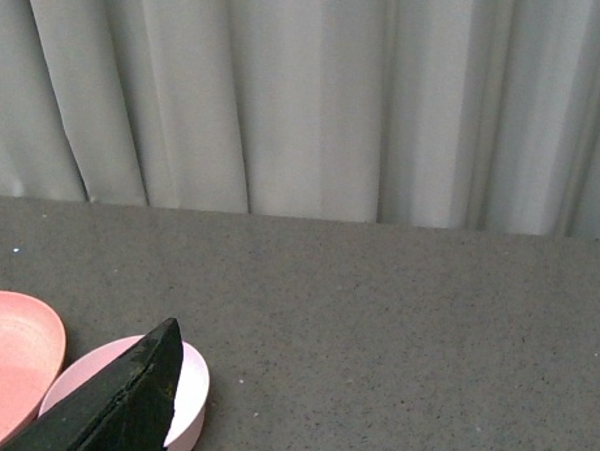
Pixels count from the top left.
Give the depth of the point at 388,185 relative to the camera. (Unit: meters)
About 0.696 meters
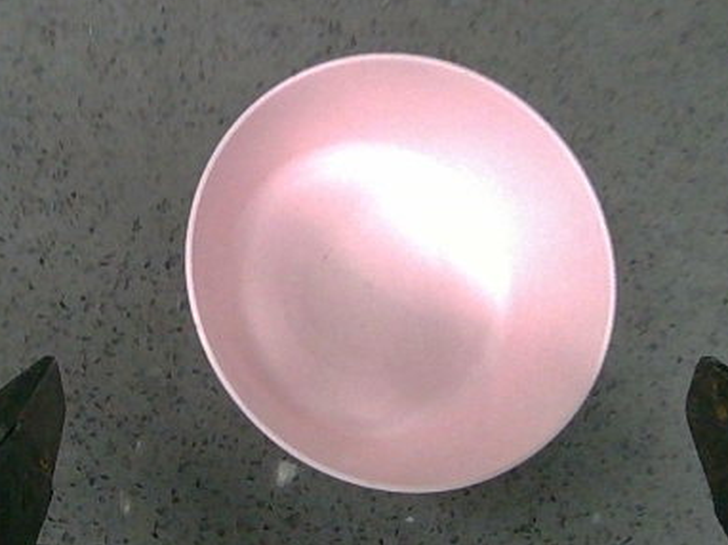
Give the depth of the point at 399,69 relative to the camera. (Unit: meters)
About 0.222 meters
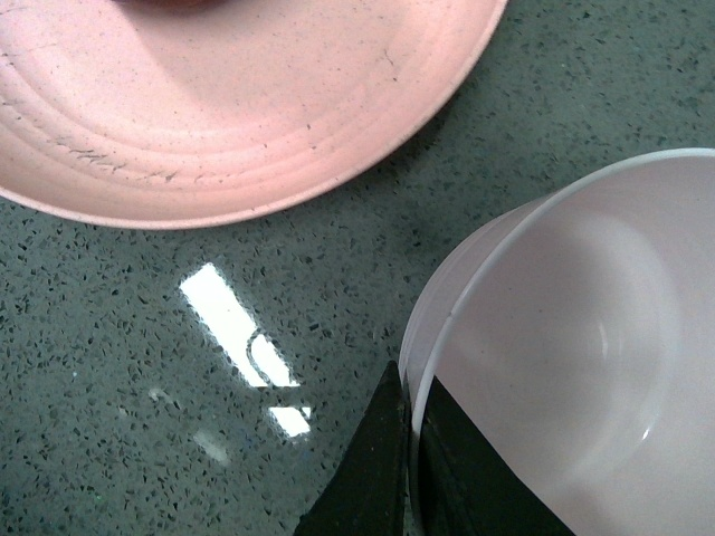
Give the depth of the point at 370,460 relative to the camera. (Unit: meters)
About 0.070 meters
